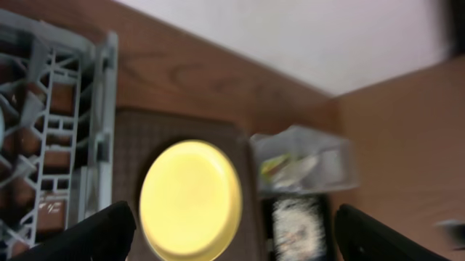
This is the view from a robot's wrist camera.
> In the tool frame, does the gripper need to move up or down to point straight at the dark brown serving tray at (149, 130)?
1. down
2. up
1.
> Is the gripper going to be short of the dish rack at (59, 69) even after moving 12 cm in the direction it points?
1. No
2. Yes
2.
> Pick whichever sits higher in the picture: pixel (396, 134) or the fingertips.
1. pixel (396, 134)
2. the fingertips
1.
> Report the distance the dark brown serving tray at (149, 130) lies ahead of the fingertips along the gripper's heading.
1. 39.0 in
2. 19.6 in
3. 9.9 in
3.
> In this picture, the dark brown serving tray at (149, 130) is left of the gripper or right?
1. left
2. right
1.
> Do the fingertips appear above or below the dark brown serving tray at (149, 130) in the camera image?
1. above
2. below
2.
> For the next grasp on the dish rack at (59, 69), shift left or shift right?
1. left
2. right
1.
